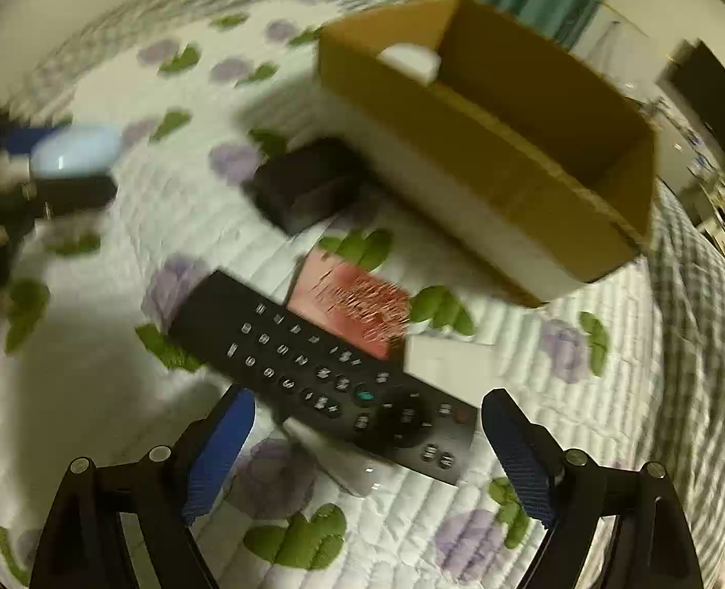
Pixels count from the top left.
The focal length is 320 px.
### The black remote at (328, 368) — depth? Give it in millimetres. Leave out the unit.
132

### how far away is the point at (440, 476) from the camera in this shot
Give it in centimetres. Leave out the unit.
12.0

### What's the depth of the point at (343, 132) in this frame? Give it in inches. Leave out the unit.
7.5

